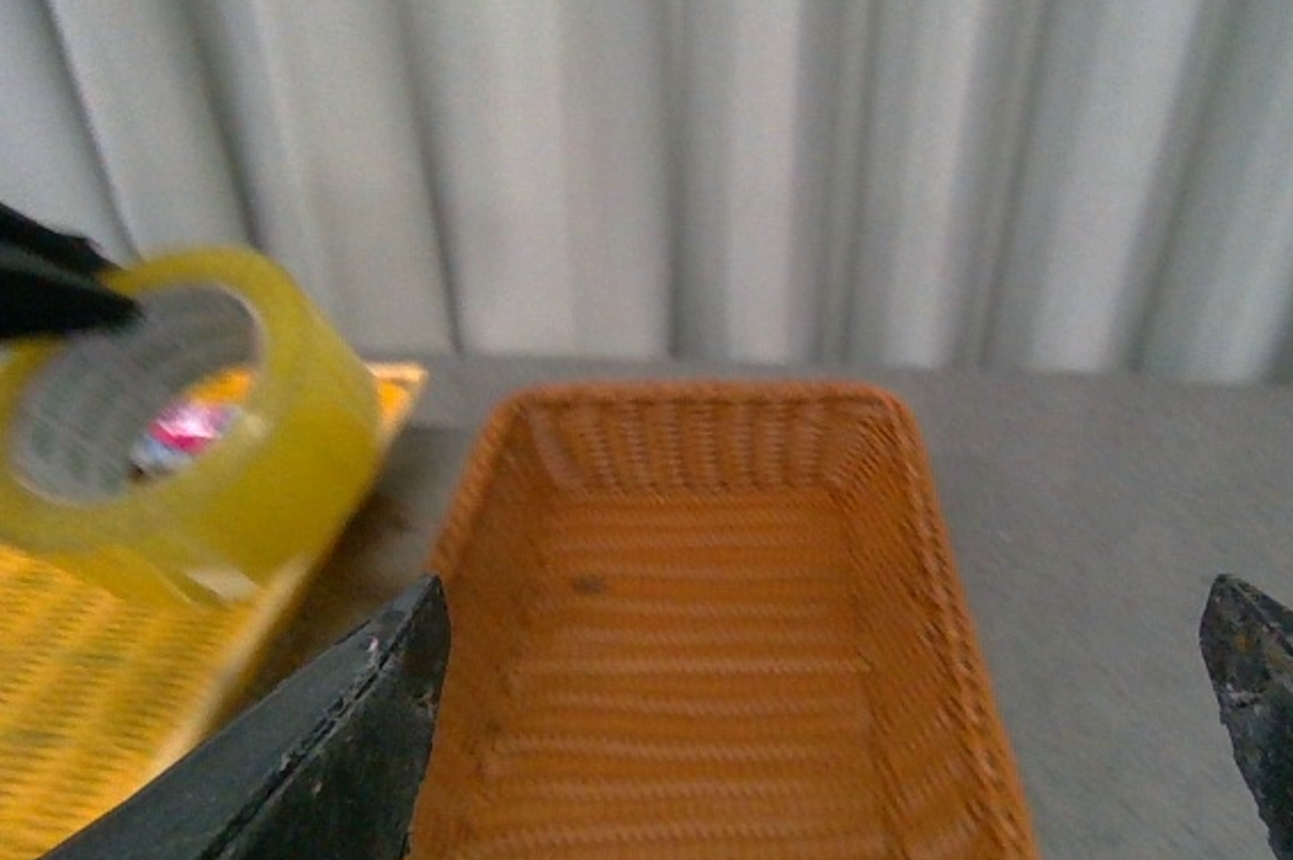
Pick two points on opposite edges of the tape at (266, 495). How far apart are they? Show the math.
Real size ~ 11.4 cm
Opposite edges: (189, 252), (189, 600)
Apparent size = 600 - 252 = 348 px
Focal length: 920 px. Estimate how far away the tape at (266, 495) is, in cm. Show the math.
Depth = focal length * real size / apparent size = 920 * 11.4 / 348 = 30.1 cm
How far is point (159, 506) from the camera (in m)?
0.265
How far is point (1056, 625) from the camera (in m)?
0.470
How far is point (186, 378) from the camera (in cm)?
32.7
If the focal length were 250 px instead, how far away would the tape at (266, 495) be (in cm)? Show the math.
Depth = focal length * real size / apparent size = 250 * 11.4 / 348 = 8.2 cm
